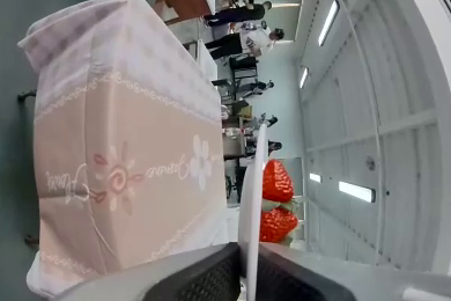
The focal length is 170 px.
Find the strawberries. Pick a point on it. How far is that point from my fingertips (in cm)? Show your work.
Where the fingertips would meet: at (256, 238), depth ≈ 11.0 cm
Strawberries: at (273, 182), depth ≈ 13.6 cm
Forward = object depth − fingertip depth = 13.6 − 11.0 = 2.6 cm
Right of the fingertips ≈ 1.5 cm
Down from the fingertips ≈ -3.5 cm
Straight-line distance = √(forward² + right² + down²) = √(2.6² + 1.5² + (-3.5)²) = 4.6 cm
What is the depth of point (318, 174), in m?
4.676
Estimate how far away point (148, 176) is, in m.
0.302
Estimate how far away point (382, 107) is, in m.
2.098
